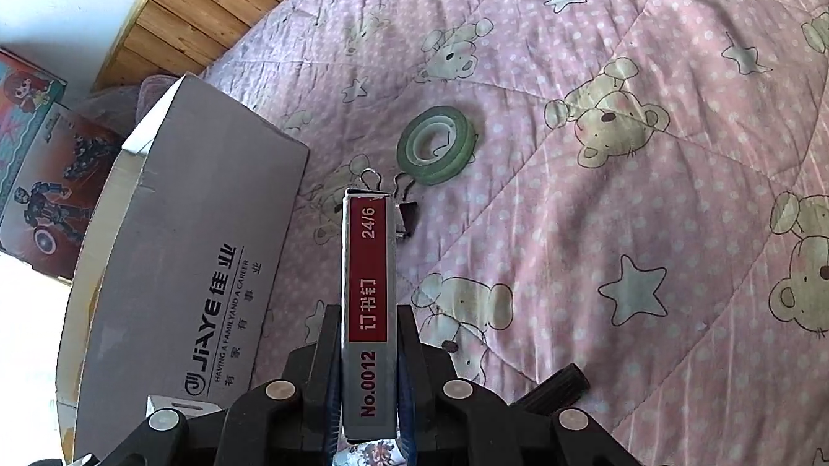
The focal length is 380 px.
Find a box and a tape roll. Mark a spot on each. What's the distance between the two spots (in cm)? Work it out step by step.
Box: at (199, 241), depth ≈ 23.0 cm
Tape roll: at (444, 123), depth ≈ 21.2 cm
Gap in the image plane ≈ 16.7 cm
Depth gap = 23.0 - 21.2 = 1.8 cm
Distance = √(gap in the image plane² + depth gap²) = √(16.7² + 1.8²) = 16.8 cm
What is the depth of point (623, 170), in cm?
13.7
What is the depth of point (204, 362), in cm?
22.3
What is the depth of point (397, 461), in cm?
14.9
